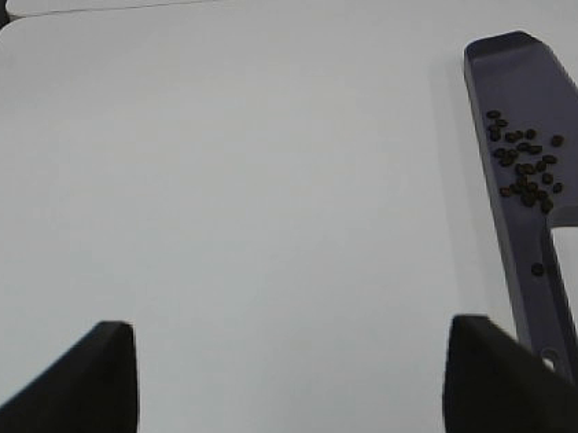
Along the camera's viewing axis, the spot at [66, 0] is 26.1 inches out.
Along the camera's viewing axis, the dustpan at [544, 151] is 18.3 inches out.
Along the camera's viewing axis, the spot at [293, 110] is 20.9 inches out.
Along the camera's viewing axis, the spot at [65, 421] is 3.4 inches out.
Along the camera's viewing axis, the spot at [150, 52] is 23.4 inches out.
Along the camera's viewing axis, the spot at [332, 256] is 17.2 inches out.
